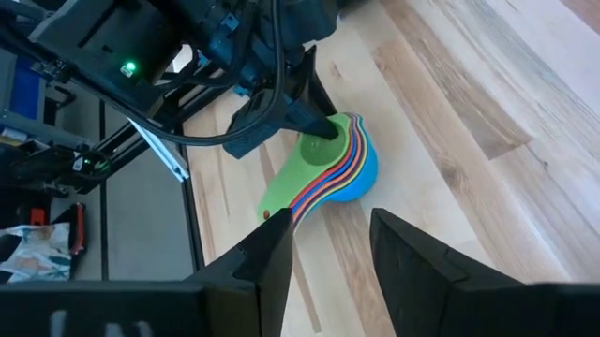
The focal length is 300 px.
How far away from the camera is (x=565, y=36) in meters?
0.283

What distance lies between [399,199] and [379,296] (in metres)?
0.098

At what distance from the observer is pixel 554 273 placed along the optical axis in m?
0.240

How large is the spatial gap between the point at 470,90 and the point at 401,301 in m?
0.298

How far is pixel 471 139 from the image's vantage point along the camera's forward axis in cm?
29.8

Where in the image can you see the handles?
[282,198]

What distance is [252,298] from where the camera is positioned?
0.055m

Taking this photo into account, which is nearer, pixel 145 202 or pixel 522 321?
pixel 522 321

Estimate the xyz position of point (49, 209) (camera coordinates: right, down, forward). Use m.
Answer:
(-1.718, 0.257, 2.013)

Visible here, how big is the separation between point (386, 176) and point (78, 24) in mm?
282

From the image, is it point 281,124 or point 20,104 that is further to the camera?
point 20,104

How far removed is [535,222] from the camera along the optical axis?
25.5cm

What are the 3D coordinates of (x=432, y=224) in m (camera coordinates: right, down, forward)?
(0.123, 0.052, 0.293)

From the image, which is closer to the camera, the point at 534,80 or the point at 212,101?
the point at 534,80

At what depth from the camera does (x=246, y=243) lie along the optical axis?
0.251 feet

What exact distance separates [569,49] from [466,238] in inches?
7.85

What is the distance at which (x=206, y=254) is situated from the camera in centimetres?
41.7

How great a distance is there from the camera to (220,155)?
1.497 feet
